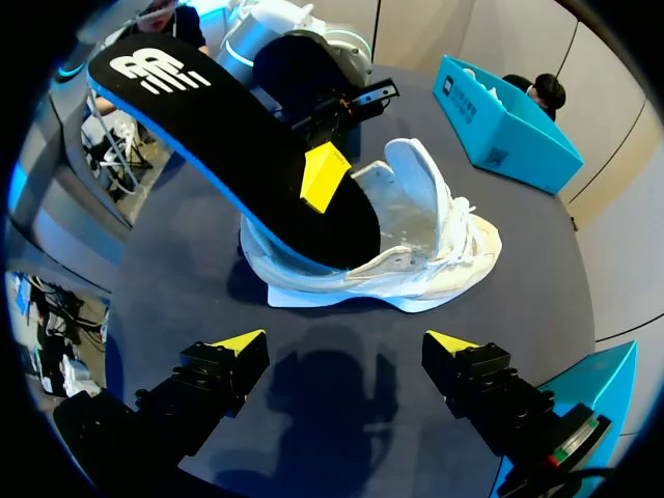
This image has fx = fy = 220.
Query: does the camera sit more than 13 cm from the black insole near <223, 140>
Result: Nope
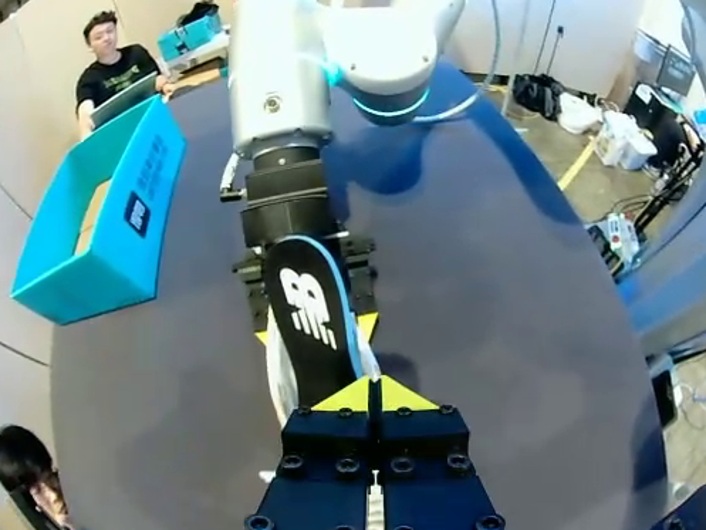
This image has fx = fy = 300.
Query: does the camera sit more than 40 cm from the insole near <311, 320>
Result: Nope
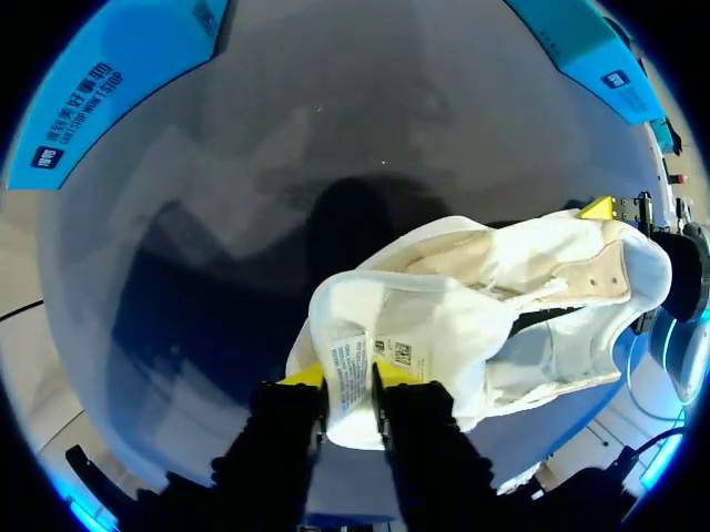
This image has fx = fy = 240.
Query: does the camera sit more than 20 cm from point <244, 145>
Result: Nope
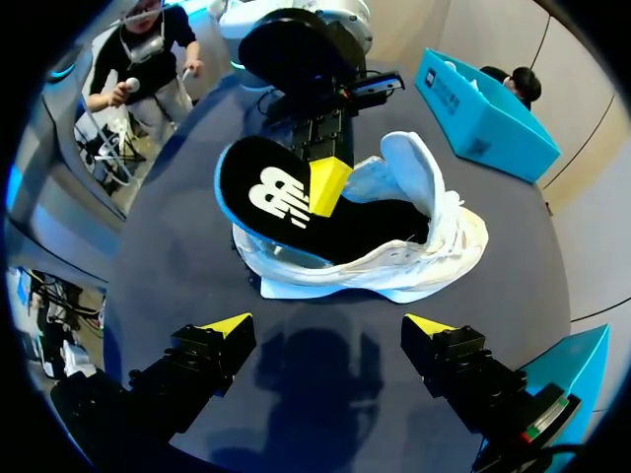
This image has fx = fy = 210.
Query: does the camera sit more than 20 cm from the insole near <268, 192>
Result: Nope
